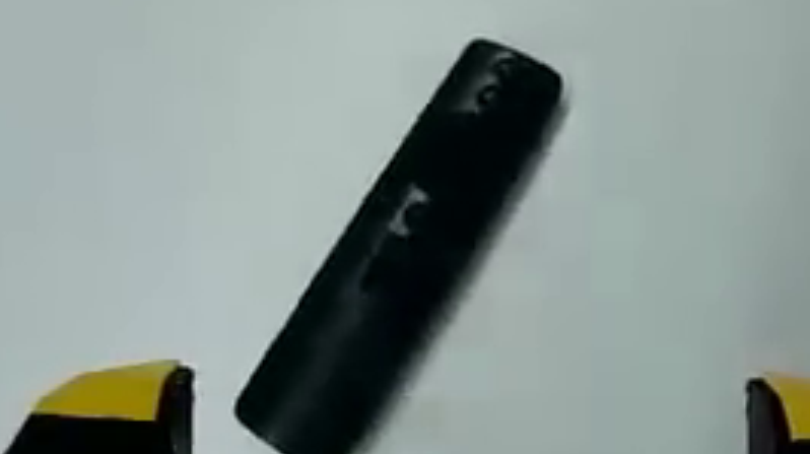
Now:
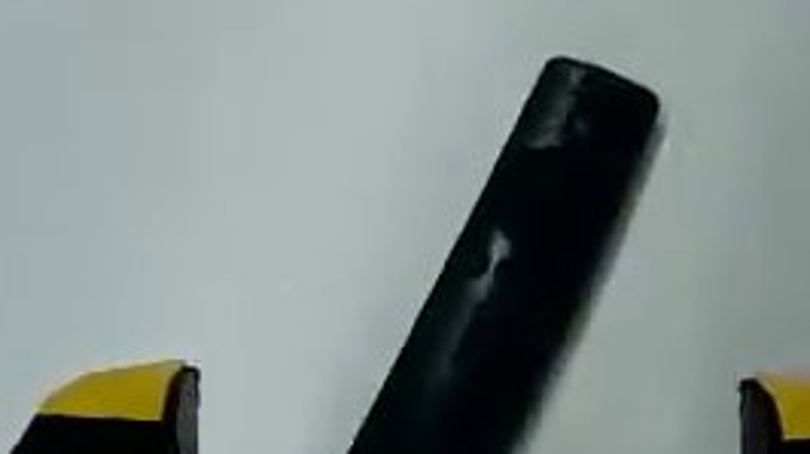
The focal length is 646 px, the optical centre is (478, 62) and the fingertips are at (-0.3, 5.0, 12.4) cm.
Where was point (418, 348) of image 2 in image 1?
[330, 276]
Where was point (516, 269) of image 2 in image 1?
[424, 214]
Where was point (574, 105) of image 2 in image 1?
[489, 79]
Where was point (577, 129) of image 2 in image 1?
[488, 100]
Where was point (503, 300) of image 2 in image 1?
[411, 241]
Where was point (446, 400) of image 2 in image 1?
[352, 322]
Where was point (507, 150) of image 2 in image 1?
[426, 113]
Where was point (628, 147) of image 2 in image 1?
[533, 118]
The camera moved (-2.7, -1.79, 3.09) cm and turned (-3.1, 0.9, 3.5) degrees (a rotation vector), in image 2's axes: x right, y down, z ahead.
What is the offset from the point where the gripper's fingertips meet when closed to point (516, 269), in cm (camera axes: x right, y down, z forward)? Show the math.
Match in image 1: (424, 214)
Lens distortion: small
Corrected for the turn = (424, 214) rotated by (3.1, -0.9, -3.5) degrees = (423, 181)
Disparity in x = 423 − 516 = -93 px
Pixels from centre = 423 − 478 = -55 px
Depth = (focal length × move right − pixels from centre × move ahead) ÷ disparity = (646 × (-2.7) − (-55) × 3.09) ÷ (-93) = (-1744.2 − (-169.95)) ÷ (-93) = -1574.25 ÷ (-93) = 16.9 cm
Right of the camera ≈ 1.0 cm
Down from the camera ≈ 5.6 cm
Offset = (right, down, depth) − fingertips = (1.0, 5.6, 16.9) − (-0.3, 5.0, 12.4) = (1.3, 0.6, 4.5) cm
Is that point where the fingertips would close? no
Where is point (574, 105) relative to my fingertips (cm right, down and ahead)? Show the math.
Match in image 1: (489, 79)
Lens distortion: small
Corrected for the turn = (489, 79) rotated by (3.1, -0.9, -3.5) degrees = (479, 44)
Disparity in x = 479 − 574 = -95 px
Pixels from centre = 479 − 478 = 1 px
Depth = (focal length × move right − pixels from centre × move ahead) ÷ disparity = (646 × (-2.7) − 1 × 3.09) ÷ (-95) = (-1744.2 − 3.09) ÷ (-95) = -1747.29 ÷ (-95) = 18.4 cm
Right of the camera = (x − centre x) × depth ÷ focal length = (574 − 478) × 18.4 ÷ 646 = 2.7 cm
Down from the camera = (y − centre y) × depth ÷ focal length = (105 − 62) × 18.4 ÷ 646 = 1.2 cm
Offset = (right, down, depth) − fingertips = (2.7, 1.2, 18.4) − (-0.3, 5.0, 12.4) = (3.0, -3.8, 6.0) cm
Is that point where the fingertips would close? no
